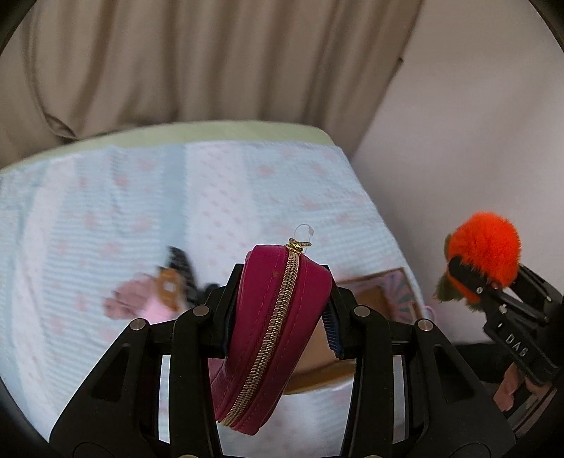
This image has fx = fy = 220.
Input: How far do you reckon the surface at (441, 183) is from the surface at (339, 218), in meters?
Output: around 0.368 m
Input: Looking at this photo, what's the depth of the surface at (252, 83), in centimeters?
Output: around 68.5 cm
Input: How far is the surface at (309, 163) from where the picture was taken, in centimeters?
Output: around 70.5 cm
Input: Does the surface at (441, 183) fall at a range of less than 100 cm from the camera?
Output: yes
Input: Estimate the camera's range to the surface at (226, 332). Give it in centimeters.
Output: around 7.4 cm
